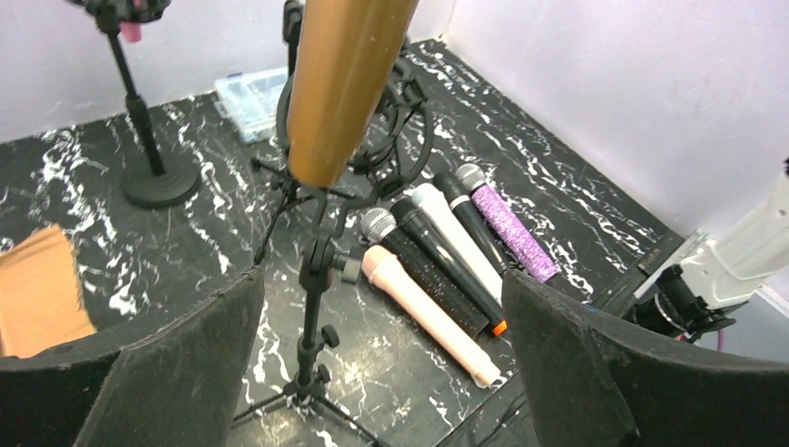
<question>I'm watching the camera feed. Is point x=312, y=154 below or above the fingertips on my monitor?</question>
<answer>above</answer>
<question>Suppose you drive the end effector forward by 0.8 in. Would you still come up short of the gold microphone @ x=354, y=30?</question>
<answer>yes</answer>
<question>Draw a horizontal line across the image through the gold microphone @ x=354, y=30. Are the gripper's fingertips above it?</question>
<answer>no</answer>
